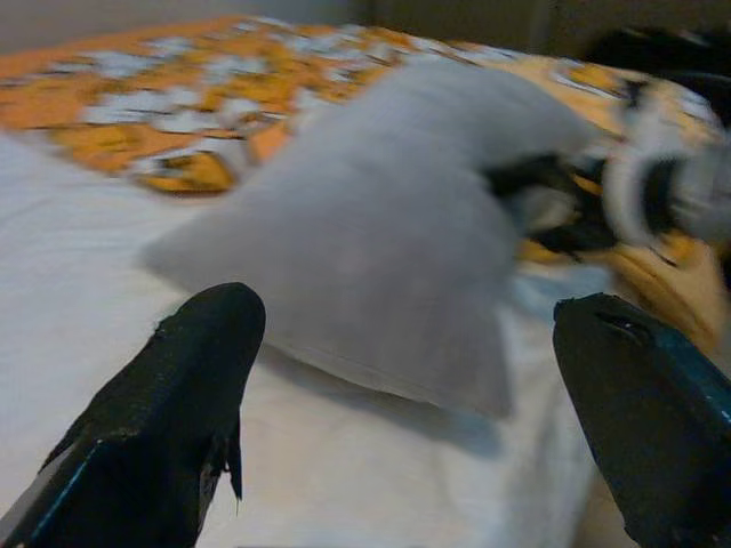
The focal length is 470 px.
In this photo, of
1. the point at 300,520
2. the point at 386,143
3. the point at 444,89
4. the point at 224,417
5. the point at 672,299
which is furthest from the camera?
the point at 672,299

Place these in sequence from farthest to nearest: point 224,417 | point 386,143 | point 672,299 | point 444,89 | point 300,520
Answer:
point 672,299, point 444,89, point 386,143, point 300,520, point 224,417

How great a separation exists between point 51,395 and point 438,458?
27.0 centimetres

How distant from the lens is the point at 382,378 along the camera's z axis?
0.277m

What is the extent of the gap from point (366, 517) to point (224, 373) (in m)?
0.220

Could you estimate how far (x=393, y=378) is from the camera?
274mm

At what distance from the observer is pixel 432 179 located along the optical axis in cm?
30.5

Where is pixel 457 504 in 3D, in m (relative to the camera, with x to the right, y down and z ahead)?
(0.050, 0.134, 0.276)

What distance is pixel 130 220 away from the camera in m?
0.504

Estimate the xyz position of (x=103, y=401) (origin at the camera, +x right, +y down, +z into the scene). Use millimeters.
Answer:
(-36, 17, 63)

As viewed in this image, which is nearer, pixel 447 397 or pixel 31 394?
pixel 447 397

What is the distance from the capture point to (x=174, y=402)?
0.063 meters

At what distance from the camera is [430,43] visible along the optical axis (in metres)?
1.035

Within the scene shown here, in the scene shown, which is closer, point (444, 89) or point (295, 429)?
point (295, 429)

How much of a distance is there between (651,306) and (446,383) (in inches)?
12.44

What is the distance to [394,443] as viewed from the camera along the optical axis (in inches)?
11.73

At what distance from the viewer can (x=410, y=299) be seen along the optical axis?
0.265 meters

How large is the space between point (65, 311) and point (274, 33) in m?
0.943

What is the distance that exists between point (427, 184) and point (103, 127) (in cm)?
59.4

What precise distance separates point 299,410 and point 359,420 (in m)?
0.041

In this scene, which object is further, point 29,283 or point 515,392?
point 29,283

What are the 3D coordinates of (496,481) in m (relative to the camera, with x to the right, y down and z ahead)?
(0.076, 0.127, 0.290)

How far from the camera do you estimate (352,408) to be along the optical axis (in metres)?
0.316
